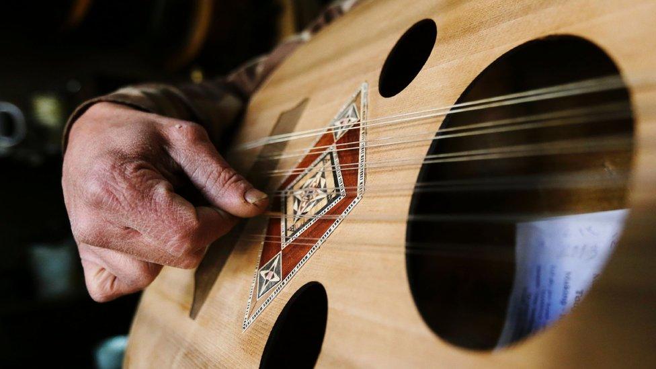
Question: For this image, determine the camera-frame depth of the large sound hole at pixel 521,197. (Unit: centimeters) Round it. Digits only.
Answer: 20

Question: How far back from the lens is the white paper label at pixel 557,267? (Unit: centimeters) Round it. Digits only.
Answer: 18

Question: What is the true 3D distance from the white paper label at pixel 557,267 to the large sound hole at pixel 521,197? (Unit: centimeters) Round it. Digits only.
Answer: 3

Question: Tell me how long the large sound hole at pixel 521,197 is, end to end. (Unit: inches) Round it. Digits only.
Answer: 5

